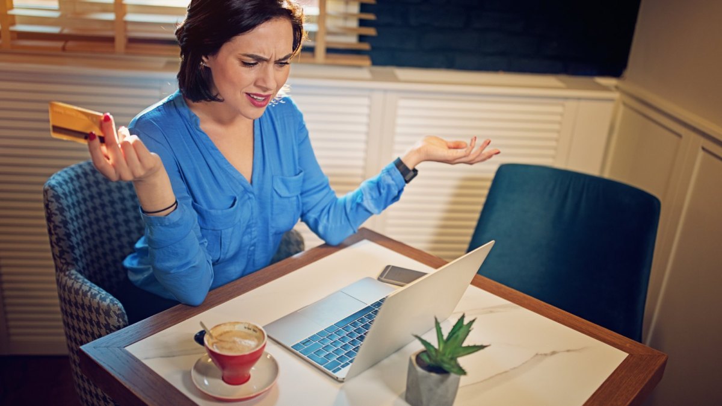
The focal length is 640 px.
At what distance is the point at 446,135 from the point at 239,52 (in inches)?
43.2

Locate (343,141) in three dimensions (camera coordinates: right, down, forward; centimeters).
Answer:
(-6, -22, 230)

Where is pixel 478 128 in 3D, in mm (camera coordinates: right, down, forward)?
(425, -270, 2336)

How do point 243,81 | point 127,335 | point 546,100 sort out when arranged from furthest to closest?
point 546,100 → point 243,81 → point 127,335

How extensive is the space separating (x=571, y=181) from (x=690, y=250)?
0.46 m

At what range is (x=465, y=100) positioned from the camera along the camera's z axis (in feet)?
7.55

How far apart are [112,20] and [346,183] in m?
0.96

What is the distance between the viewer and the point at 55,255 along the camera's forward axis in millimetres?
1511

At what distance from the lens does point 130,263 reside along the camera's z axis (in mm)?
1633

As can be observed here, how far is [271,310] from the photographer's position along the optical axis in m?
1.31

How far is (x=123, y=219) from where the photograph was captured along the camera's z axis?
1.73 meters

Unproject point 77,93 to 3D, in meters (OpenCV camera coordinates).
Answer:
(-0.90, -0.35, 2.05)

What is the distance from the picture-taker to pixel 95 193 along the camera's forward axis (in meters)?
1.65

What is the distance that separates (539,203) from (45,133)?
1.56 meters

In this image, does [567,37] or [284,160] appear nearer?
[284,160]

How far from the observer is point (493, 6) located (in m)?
2.43

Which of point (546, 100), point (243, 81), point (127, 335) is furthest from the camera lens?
point (546, 100)

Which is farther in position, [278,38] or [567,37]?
[567,37]

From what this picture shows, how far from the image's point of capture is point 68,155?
2115 millimetres

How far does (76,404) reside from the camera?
2098mm

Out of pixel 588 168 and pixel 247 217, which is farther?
pixel 588 168

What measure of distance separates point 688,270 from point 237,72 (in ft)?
4.75

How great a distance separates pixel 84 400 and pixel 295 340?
622 millimetres
